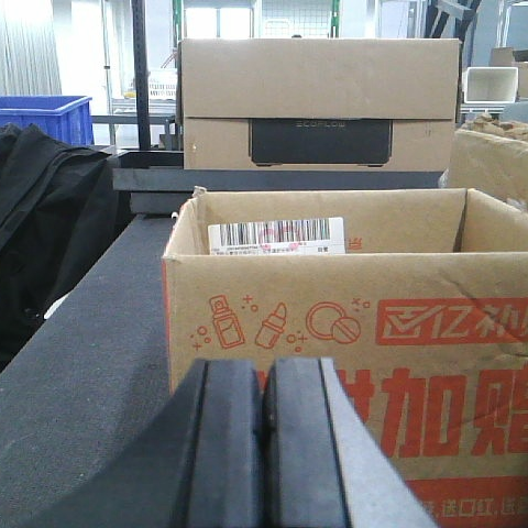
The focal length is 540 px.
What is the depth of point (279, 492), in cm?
6.7
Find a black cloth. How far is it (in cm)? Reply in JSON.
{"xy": [12, 231], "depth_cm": 99.1}
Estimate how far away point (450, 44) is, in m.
0.893
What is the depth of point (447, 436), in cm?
26.2
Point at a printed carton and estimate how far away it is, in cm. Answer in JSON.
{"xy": [441, 330], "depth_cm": 24.7}
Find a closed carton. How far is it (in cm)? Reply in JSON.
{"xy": [320, 83], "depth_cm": 89.4}
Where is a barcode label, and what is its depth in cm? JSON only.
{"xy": [276, 234], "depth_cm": 37.7}
